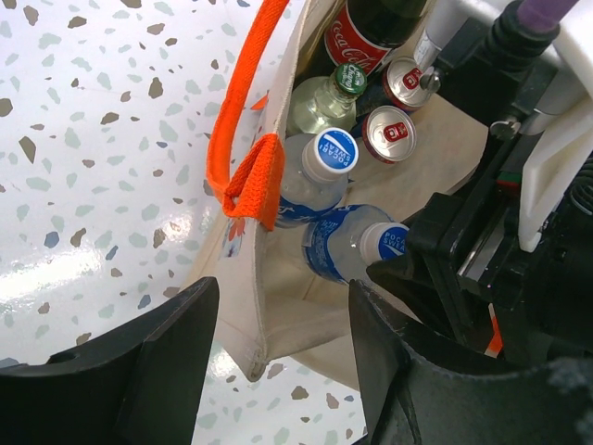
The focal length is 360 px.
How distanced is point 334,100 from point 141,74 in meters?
0.236

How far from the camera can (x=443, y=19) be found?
86 millimetres

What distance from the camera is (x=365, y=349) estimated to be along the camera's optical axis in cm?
11.2

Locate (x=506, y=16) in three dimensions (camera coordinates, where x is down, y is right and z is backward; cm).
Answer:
(-4.4, 4.3, -7.5)

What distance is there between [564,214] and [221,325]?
14.8 centimetres

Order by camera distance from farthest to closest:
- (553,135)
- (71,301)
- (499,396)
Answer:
1. (71,301)
2. (553,135)
3. (499,396)

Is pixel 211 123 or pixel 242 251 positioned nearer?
pixel 242 251

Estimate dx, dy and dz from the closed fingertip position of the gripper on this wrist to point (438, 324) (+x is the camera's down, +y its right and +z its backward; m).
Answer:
(0.027, 0.079, -0.038)

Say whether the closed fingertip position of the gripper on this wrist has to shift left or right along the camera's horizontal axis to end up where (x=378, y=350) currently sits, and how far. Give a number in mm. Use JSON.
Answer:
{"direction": "right", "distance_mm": 28}

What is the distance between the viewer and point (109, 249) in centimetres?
35.6

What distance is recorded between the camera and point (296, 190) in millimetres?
243

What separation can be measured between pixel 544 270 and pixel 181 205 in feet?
1.122

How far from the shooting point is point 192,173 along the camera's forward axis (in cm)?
39.2

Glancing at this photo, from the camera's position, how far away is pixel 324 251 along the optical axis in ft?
0.861

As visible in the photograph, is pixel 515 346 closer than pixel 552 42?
No

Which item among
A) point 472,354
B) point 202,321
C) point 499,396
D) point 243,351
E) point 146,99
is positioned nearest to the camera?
point 499,396

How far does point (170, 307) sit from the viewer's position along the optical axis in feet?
0.348

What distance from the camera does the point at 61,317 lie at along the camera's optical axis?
0.334 metres

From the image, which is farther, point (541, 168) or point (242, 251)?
point (242, 251)

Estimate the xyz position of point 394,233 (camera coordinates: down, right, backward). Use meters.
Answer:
(0.005, 0.056, -0.221)

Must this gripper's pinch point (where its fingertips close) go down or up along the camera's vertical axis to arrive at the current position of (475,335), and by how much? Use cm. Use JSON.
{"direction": "down", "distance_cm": 2.2}

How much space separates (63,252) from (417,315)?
1.070 ft

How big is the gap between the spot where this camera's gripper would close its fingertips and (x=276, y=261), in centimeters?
25.1

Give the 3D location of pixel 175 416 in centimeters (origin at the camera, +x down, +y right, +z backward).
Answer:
(5.2, -3.4, -9.7)

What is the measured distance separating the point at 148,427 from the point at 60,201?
1.120 ft

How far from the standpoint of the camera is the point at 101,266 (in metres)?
0.351

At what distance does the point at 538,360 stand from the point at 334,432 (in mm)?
323
